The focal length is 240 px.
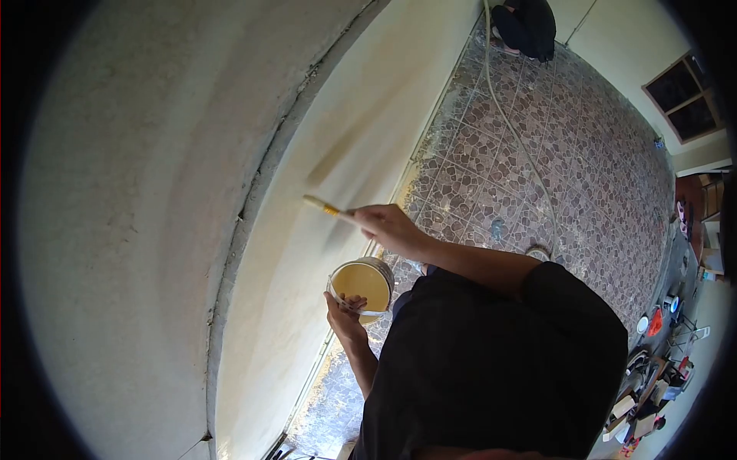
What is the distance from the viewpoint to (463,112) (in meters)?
1.347

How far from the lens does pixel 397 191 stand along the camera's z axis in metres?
1.393

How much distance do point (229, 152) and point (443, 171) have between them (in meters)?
1.307

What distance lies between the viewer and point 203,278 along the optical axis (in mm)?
282

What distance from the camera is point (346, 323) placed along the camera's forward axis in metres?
0.436

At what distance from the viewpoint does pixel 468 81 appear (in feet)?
4.367

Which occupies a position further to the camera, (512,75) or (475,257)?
(512,75)

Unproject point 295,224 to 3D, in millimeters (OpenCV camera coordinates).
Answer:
(-164, -12, 452)

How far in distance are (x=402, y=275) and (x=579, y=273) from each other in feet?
4.257

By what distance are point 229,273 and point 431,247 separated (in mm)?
333

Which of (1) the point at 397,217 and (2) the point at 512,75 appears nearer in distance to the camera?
(1) the point at 397,217

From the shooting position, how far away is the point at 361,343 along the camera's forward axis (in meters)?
0.432

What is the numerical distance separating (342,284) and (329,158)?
1.883 feet

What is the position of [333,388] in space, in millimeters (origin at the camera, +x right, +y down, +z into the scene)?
(-349, 1240, 1533)

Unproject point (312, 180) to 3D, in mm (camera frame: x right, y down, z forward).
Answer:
(-123, -95, 429)

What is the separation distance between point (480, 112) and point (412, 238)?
139.6 centimetres

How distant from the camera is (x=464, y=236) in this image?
1.372 metres

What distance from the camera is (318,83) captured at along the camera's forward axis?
309mm

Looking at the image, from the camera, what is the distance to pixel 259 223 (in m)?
0.330

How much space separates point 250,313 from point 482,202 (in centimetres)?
133.4
